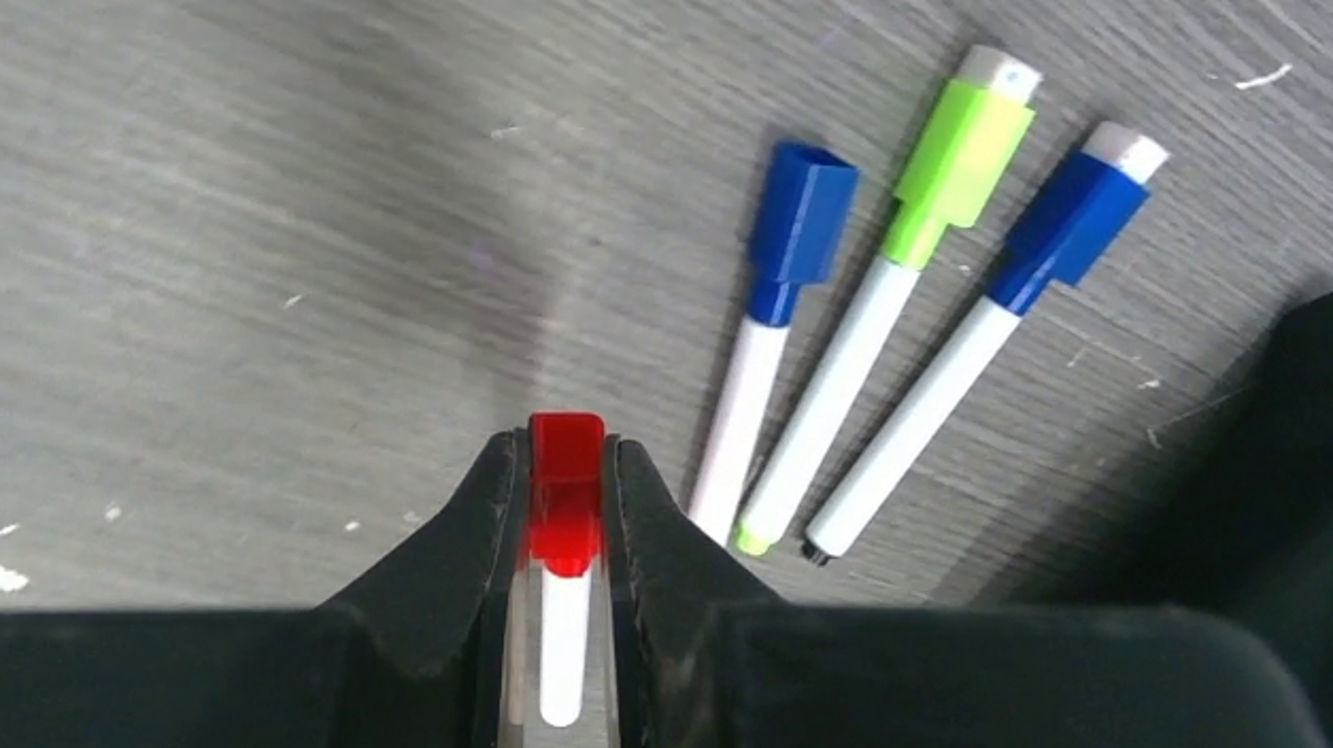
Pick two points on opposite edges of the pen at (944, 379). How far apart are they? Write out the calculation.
Real size ≈ 11.0 cm
Opposite edges: (806, 553), (1139, 136)
Size in the image = √((1139 - 806)² + (553 - 136)²) = 534 px
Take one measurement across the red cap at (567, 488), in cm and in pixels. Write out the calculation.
Real size ≈ 2.5 cm
Opposite edges: (567, 413), (567, 576)
Size in the image = 576 - 413 = 163 px
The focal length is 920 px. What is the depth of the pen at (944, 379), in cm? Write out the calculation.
Depth = focal length × real size / size in the image = 920 × 11.0 / 534 = 19.0 cm
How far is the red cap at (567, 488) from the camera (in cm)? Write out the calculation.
Depth = focal length × real size / size in the image = 920 × 2.5 / 163 = 14.1 cm
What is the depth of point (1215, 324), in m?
0.22
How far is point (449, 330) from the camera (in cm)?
17.2
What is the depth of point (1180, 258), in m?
0.20
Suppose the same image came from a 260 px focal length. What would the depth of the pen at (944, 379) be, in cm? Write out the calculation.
Depth = focal length × real size / size in the image = 260 × 11.0 / 534 = 5.4 cm
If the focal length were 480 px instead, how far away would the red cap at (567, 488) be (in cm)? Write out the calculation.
Depth = focal length × real size / size in the image = 480 × 2.5 / 163 = 7.4 cm
